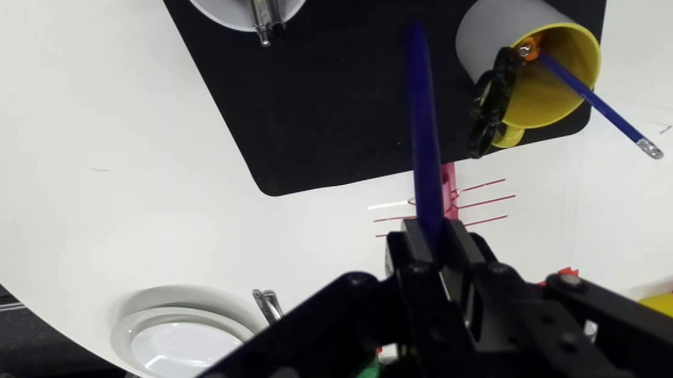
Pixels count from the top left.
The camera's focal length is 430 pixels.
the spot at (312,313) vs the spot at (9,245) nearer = the spot at (312,313)
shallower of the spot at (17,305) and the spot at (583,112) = the spot at (583,112)
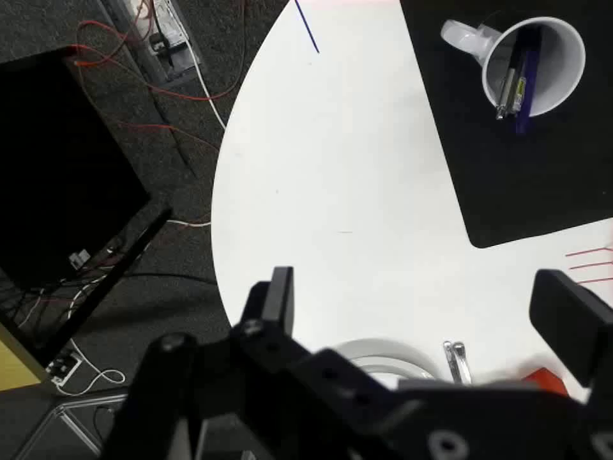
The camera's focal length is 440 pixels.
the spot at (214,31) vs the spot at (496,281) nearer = the spot at (496,281)
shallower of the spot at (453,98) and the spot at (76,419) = the spot at (453,98)
